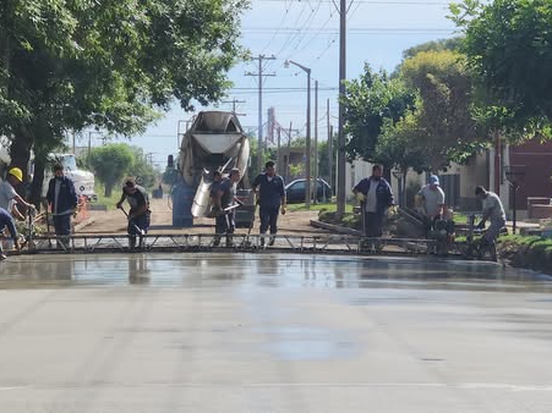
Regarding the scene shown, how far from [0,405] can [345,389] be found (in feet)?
7.58

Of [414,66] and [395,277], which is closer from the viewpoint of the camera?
[395,277]

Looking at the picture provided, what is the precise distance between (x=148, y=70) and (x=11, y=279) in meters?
17.4

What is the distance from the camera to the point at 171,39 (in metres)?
33.5

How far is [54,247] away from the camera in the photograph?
1039 inches

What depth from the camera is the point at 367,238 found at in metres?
25.0

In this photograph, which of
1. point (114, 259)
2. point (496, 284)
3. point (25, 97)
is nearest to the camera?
point (496, 284)

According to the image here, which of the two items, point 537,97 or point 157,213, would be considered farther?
point 157,213

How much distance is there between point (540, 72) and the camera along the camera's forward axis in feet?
87.0

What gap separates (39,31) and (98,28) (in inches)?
152

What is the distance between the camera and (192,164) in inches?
1654

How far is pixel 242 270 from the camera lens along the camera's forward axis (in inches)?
798

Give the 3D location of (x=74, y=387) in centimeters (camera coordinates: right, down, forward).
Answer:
(-137, 124, 935)

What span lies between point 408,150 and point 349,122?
7.56 m

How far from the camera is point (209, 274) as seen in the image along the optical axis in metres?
19.5

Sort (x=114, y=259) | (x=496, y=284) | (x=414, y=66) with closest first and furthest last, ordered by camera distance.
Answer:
(x=496, y=284), (x=114, y=259), (x=414, y=66)

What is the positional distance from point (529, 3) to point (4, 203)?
10.8 metres

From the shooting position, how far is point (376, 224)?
26705 millimetres

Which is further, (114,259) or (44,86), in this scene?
(44,86)

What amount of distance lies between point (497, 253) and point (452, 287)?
31.7 feet

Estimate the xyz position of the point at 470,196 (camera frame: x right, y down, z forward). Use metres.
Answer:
(9.84, -0.53, 69.86)

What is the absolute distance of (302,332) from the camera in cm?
1245

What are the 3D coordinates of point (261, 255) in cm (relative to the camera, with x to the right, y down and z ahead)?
(-26, 88, 2442)
